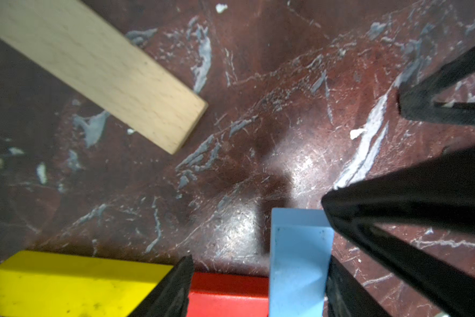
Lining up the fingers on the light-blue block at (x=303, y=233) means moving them 2 centimetres right and 2 centimetres up.
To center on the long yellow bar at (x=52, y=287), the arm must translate left.
